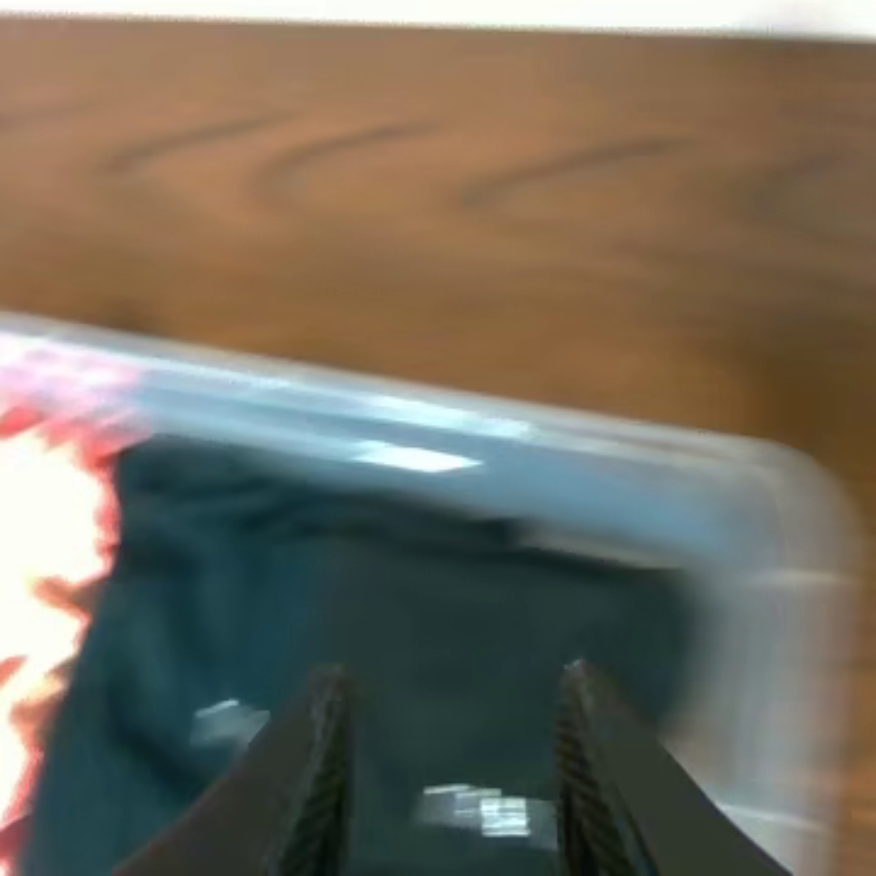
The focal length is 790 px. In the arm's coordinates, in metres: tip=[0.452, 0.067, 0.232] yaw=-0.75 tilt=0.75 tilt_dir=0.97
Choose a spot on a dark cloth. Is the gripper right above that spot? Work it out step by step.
Dark cloth: at (281, 575)
Going straight down, the gripper lands at: (533, 700)
Offset right in the image ≈ -0.093 m
Offset up in the image ≈ 0.044 m
Image right, in the arm's axes = (cos(yaw), sin(yaw)) = (cos(-0.75), sin(-0.75)) = (0.732, -0.682)
Image up, in the arm's axes = (-sin(yaw), cos(yaw)) = (0.682, 0.732)
Move = offset right × image right + offset up × image up = -0.093 × (0.732, -0.682) + 0.044 × (0.682, 0.732) = (-0.038, 0.096) m
Target = tip + move = (0.452, 0.067) + (-0.038, 0.096) = (0.414, 0.163) m
Distance to move = √((-0.038)² + 0.096²) = 0.103 m
Lined up (within 0.02 m)? 0.103 ≥ 0.02, so no
